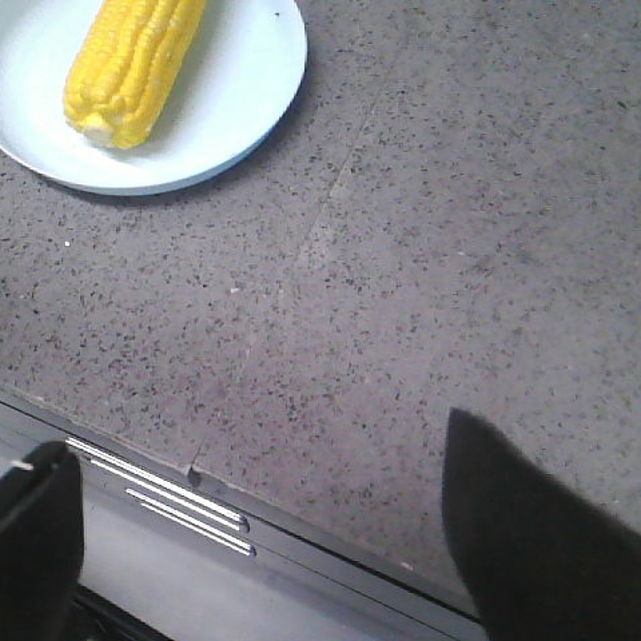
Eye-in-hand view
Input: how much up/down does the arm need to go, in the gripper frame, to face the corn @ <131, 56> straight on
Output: 7.1 centimetres up
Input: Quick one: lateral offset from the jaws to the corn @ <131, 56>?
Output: 6.3 centimetres to the left
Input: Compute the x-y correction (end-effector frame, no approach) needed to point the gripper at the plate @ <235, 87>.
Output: 1.5 centimetres to the left, then 5.6 centimetres up
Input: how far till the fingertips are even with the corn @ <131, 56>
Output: 23.9 centimetres
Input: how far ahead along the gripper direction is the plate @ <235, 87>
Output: 28.8 centimetres
